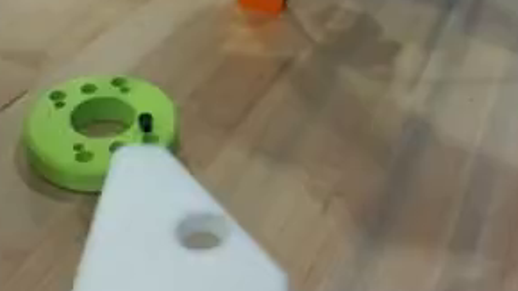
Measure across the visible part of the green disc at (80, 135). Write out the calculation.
Physical span ~ 8.7 cm
Opposite edges: (33, 163), (160, 90)
Span in pixels = sqrt((160 - 33)**2 + (163 - 90)**2) = 146 px
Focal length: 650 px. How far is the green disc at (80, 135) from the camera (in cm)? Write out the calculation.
Distance from the camera = focal length * physical span / span in pixels = 650 * 8.7 / 146 = 38.7 cm
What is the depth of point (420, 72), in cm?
49.7
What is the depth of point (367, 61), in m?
0.50
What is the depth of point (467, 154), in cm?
42.6
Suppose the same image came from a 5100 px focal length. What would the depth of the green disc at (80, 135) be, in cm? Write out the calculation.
Distance from the camera = focal length * physical span / span in pixels = 5100 * 8.7 / 146 = 303.9 cm
